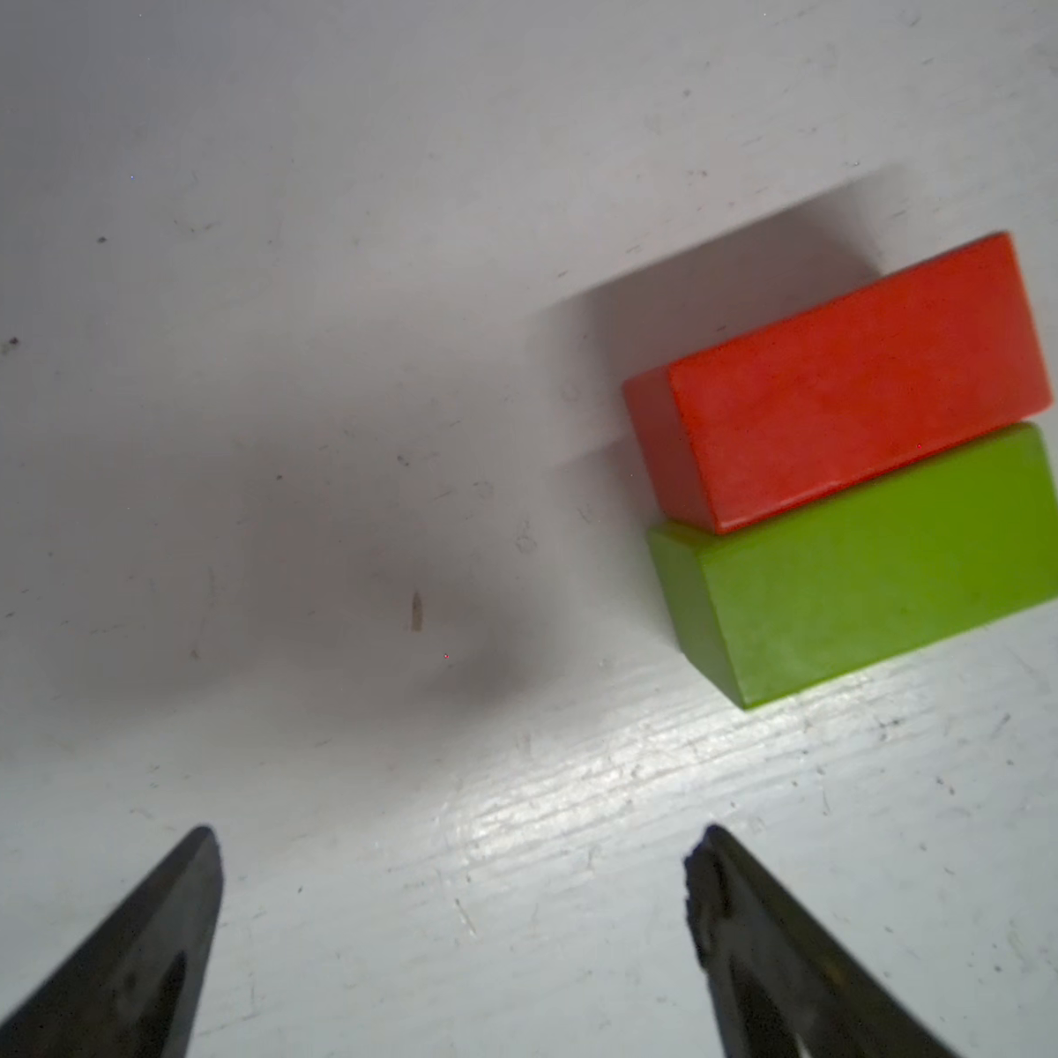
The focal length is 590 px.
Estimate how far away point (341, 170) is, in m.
0.124
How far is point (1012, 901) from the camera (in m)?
0.136
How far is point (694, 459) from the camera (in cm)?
10.1
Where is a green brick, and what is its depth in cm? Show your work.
Pixel: (935, 548)
Edges: (844, 490), (891, 656)
Size in the image = √((891 − 844)² + (656 − 490)²) = 173 px
Physical size ≈ 2.9 cm
Distance = focal length × physical size / size in the image = 590 × 2.9 / 173 = 9.9 cm
